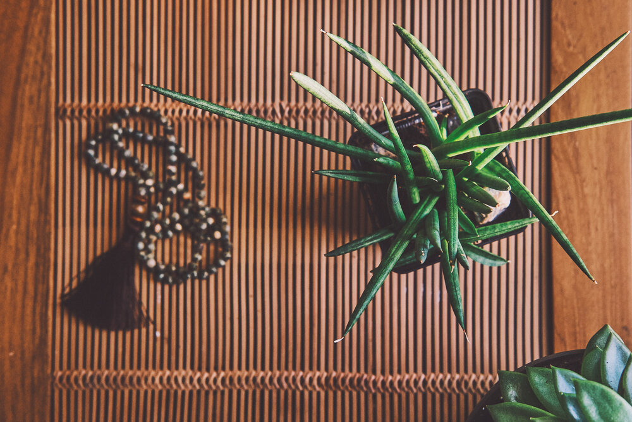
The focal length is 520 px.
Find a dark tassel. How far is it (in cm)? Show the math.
Pixel: (110, 285)
Opposite edges: (98, 326), (139, 197)
Size in pixels = √((139 − 98)² + (326 − 197)²) = 135 px
Physical size ≈ 9.7 cm
Depth = focal length × physical size / size in pixels = 520 × 9.7 / 135 = 37.4 cm
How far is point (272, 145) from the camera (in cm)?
37.7
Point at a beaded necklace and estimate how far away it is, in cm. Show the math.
Pixel: (147, 227)
Opposite edges: (124, 328), (170, 121)
Size in pixels = √((170 − 124)² + (328 − 121)²) = 212 px
Physical size ≈ 15.3 cm
Depth = focal length × physical size / size in pixels = 520 × 15.3 / 212 = 37.5 cm
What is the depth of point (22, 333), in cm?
37.6
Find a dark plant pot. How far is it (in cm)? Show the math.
Pixel: (419, 136)
Opposite edges: (367, 207), (496, 119)
Size in pixels = √((496 − 367)² + (207 − 119)²) = 156 px
Physical size ≈ 9.8 cm
Depth = focal length × physical size / size in pixels = 520 × 9.8 / 156 = 32.7 cm
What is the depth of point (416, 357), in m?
0.38
